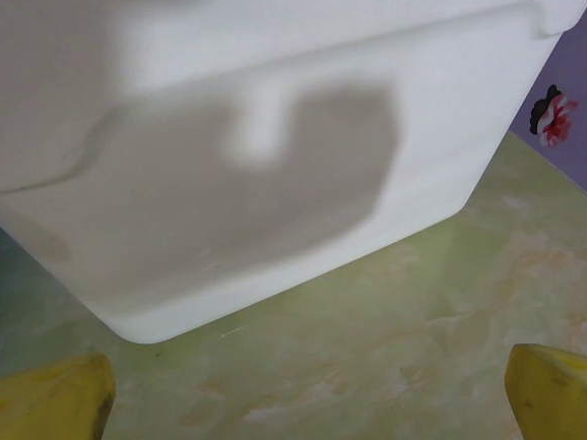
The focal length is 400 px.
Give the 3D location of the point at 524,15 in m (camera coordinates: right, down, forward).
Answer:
(0.067, -0.059, 0.111)

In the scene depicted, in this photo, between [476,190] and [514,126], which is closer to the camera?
[476,190]

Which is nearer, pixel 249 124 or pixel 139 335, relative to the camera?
pixel 249 124

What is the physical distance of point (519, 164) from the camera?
241mm

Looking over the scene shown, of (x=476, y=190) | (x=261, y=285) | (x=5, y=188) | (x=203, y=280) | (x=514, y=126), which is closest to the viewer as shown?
(x=5, y=188)

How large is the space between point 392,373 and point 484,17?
12.9cm

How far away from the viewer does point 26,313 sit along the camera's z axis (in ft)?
0.592

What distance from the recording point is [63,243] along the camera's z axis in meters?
0.106

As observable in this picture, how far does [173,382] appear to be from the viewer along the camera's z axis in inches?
6.23

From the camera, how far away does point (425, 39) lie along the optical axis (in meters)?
0.101

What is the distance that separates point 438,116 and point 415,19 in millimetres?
44

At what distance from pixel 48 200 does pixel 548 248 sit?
216 millimetres

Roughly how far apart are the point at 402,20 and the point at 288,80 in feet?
0.101

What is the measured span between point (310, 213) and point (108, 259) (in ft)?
0.219

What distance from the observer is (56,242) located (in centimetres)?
10.5

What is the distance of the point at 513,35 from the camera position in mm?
116

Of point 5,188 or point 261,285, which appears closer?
point 5,188

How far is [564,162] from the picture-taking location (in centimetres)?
30.4

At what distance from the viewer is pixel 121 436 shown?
0.479ft

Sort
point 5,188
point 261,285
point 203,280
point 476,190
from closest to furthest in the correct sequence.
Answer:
point 5,188 → point 203,280 → point 261,285 → point 476,190

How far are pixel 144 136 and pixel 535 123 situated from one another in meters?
0.336

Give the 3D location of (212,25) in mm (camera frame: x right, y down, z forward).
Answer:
(-15, -37, 75)

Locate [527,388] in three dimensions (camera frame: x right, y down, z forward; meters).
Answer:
(0.051, 0.037, 0.085)
